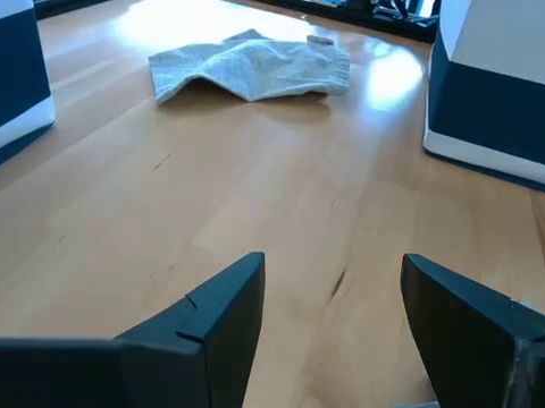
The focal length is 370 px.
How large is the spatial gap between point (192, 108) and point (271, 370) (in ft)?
0.884

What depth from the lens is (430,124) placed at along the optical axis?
1.043ft

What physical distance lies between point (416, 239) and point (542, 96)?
0.146 m

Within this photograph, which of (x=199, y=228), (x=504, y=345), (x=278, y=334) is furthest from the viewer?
(x=199, y=228)

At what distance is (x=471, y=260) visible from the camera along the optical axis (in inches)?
9.90

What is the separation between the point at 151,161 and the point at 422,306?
0.262 metres

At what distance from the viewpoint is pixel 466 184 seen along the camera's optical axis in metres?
0.315

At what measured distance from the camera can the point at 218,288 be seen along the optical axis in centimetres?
8.0

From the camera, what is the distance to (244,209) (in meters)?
0.271

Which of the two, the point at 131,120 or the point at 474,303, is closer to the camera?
the point at 474,303

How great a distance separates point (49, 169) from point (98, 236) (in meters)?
0.085

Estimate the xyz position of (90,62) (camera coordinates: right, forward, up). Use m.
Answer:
(-0.207, 0.427, 0.161)

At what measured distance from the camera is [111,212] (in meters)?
0.258

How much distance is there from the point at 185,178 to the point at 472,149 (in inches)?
9.75

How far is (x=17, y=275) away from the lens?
0.219 m

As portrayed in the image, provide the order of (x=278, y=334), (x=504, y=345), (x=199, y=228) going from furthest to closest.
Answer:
(x=199, y=228)
(x=278, y=334)
(x=504, y=345)

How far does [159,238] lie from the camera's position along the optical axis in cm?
24.5

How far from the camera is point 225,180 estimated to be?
29.2 centimetres

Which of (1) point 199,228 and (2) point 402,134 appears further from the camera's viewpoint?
(2) point 402,134

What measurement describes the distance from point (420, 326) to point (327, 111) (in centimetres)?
32.8

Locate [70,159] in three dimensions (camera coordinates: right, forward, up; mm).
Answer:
(-159, 297, 35)

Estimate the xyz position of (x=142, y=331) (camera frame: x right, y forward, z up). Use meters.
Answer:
(-0.022, 0.063, -0.022)

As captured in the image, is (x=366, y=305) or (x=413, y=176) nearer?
(x=366, y=305)
